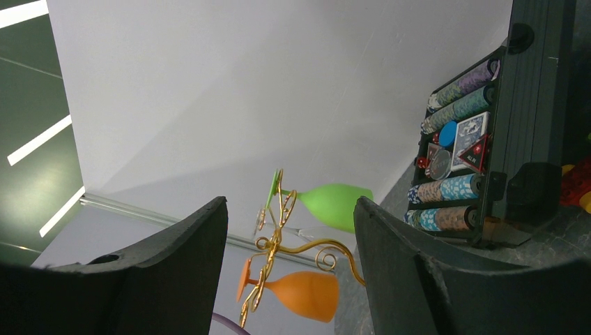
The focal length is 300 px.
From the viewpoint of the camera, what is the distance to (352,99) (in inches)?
28.64

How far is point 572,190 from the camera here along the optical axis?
333 mm

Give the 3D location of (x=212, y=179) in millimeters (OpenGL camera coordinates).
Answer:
(-257, -35, -949)

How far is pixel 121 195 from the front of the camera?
40.98 inches

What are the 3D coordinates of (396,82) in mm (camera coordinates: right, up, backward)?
(236, 196, -689)

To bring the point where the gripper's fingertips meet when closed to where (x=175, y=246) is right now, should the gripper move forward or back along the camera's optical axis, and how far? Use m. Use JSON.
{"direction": "back", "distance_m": 0.063}

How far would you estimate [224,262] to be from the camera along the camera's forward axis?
1062mm

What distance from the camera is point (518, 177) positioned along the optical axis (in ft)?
0.788

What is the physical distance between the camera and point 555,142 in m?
0.240

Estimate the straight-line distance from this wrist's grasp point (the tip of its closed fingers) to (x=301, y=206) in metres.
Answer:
0.841

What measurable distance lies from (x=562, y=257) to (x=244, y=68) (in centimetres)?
65.1

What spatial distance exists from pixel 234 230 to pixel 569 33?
1020 millimetres

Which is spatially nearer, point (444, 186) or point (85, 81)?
point (444, 186)

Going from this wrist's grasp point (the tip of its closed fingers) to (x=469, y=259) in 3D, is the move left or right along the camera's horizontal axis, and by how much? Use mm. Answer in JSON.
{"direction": "right", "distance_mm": 45}

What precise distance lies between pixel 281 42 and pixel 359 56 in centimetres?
17.4

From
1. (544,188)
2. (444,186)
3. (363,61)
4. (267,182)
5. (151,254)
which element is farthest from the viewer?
(267,182)

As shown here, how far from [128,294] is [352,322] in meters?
0.893

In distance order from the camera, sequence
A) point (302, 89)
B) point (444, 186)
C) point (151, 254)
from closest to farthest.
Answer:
point (151, 254) → point (444, 186) → point (302, 89)

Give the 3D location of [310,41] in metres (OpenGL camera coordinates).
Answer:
(0.036, 0.274, -0.650)

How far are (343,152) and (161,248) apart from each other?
2.525 ft

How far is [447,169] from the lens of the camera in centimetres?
52.6

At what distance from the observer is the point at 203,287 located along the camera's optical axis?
0.356ft

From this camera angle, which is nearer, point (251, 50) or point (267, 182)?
point (251, 50)

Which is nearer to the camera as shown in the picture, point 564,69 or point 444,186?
point 564,69

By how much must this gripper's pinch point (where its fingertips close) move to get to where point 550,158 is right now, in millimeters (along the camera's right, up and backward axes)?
(204, 24, -86)

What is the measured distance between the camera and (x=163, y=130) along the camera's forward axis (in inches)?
33.20

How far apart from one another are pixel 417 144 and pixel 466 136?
0.278 meters
